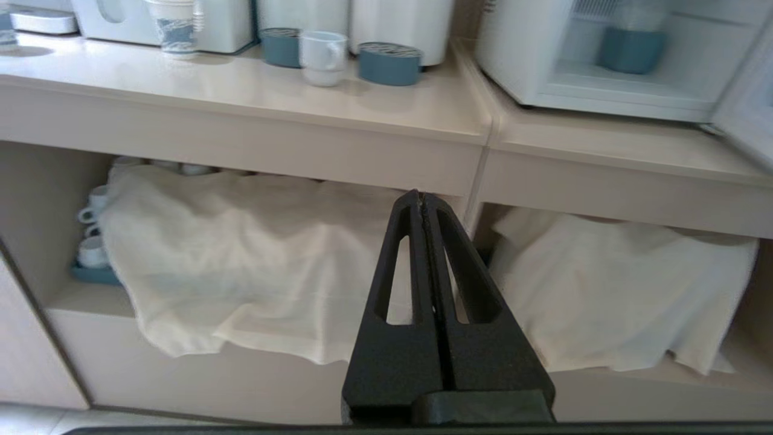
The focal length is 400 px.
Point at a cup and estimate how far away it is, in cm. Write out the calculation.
Location: (323, 44)
Edge pixels: (300, 58), (347, 59)
Size in pixels = √((347 - 300)² + (59 - 58)²) = 47 px
Actual size ≈ 7.4 cm
Distance from the camera = focal length · actual size / size in pixels = 400 · 7.4 / 47 = 63.0 cm
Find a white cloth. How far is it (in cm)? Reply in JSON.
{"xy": [624, 289], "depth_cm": 81.4}
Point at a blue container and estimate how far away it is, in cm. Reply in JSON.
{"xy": [631, 49], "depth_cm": 75.0}
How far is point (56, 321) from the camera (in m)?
0.837
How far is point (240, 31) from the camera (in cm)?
77.5
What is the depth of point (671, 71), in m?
0.759
